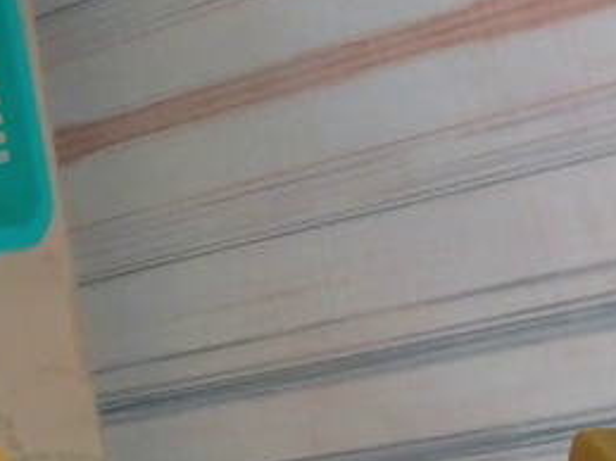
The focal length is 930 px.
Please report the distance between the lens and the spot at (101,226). About 77.8 cm
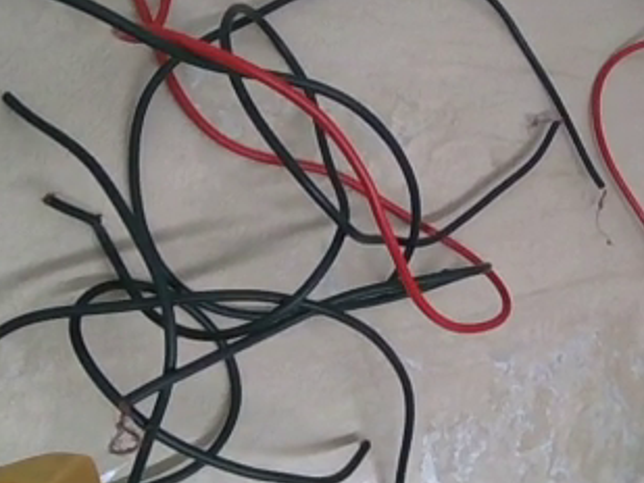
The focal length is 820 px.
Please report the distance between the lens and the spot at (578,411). About 33.4 cm
